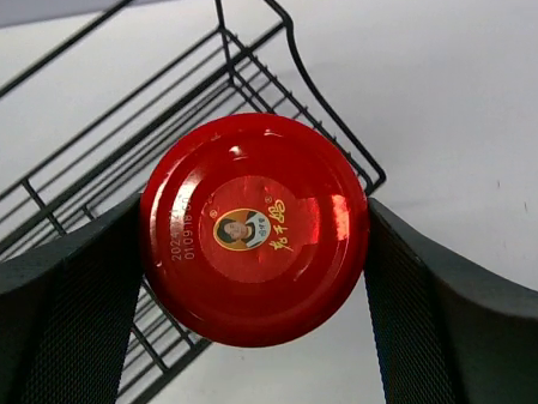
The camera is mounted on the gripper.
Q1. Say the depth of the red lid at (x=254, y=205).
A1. about 128 millimetres

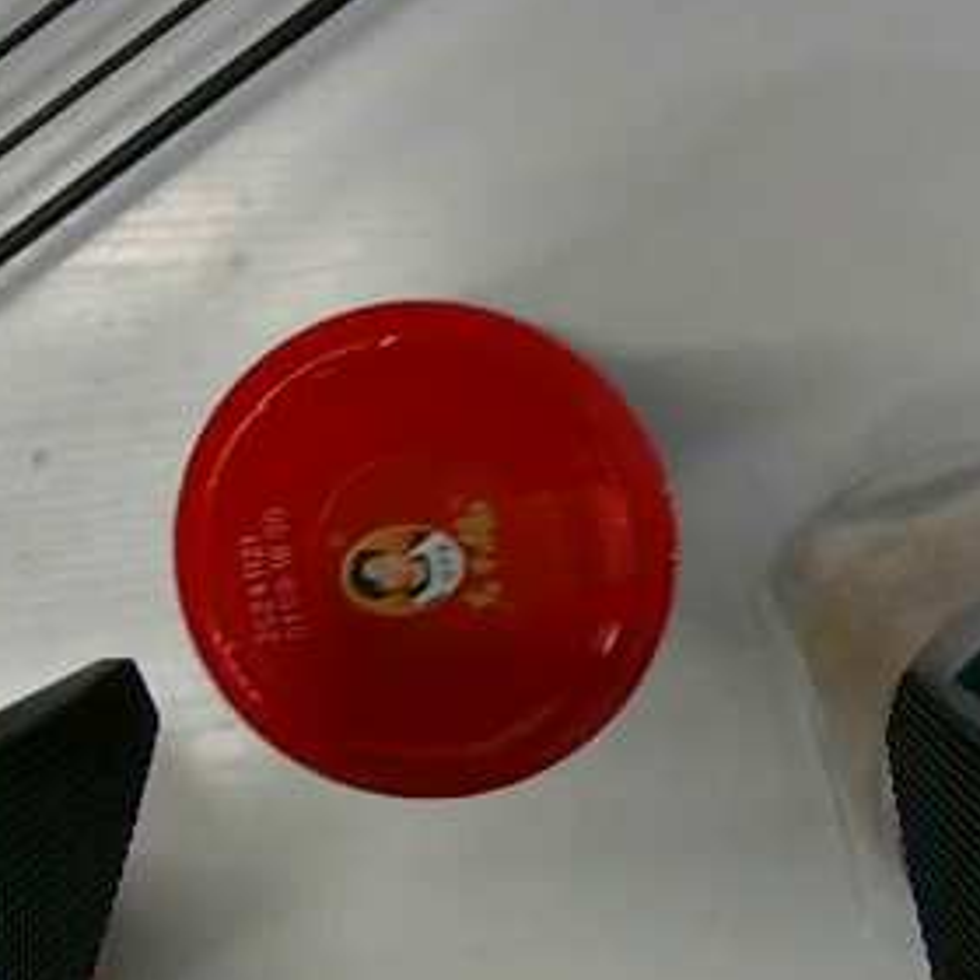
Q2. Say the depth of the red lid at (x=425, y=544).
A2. about 175 millimetres

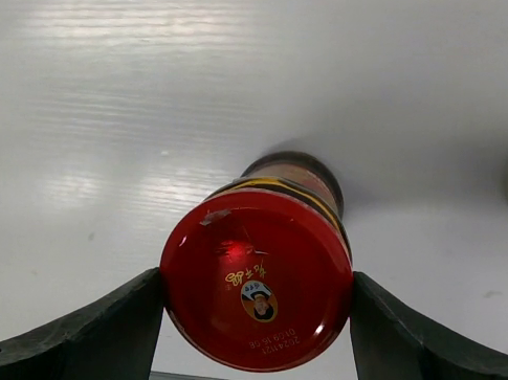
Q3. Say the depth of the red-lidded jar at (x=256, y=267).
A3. about 131 millimetres

